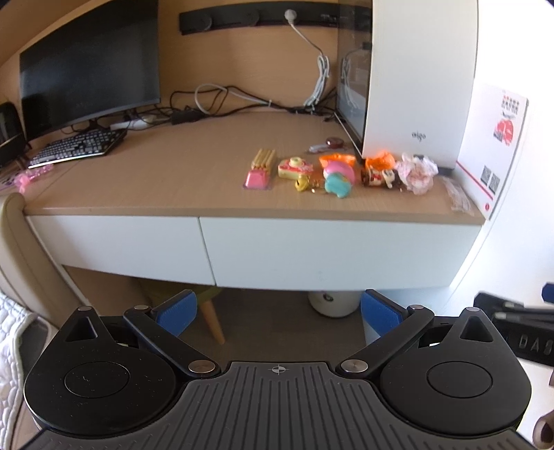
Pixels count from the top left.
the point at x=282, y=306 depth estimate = 128.6 cm.
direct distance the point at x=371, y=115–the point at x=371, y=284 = 29.2 cm.
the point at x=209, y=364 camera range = 6.4 cm.
